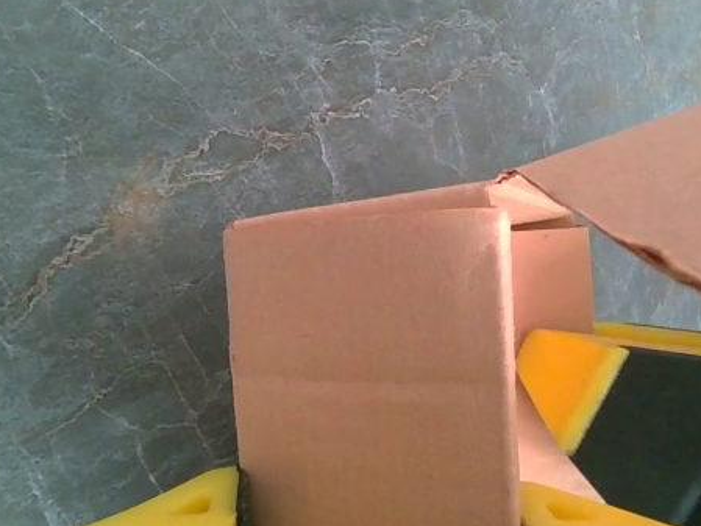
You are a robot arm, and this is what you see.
Q1. The spot at pixel (430, 462) closer than 4 centimetres to the lens? True or false?
A1. False.

Q2. The spot at pixel (110, 181) closer than 7.2 centimetres to the lens? True or false?
A2. False.

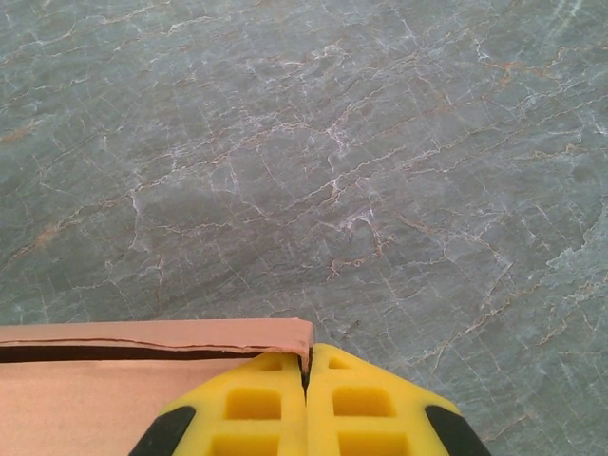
Q3. The spot at pixel (98, 308) closer than 40 centimetres to the lens? True or false?
A3. True.

Q4. The spot at pixel (182, 198) closer than 13 centimetres to the lens? True or false?
A4. False.

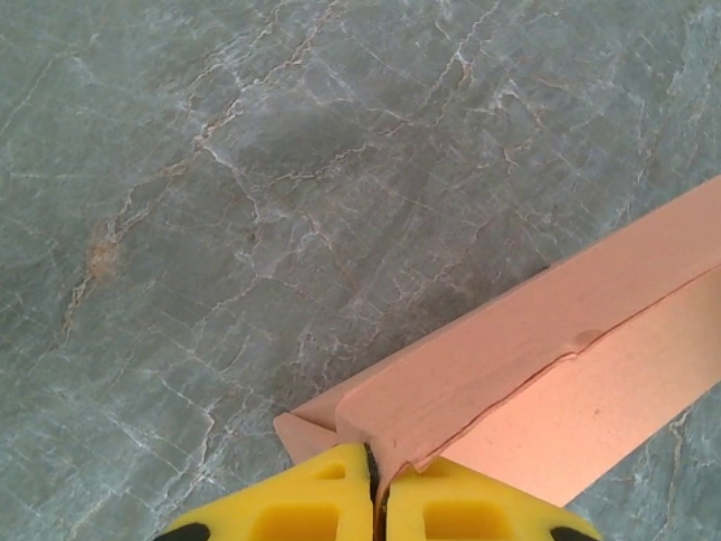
Q5. The spot at pixel (328, 207) closer than 13 centimetres to the lens? True or false?
A5. False.

Q6. The spot at pixel (157, 208) closer than 37 centimetres to the lens? True or false?
A6. True.

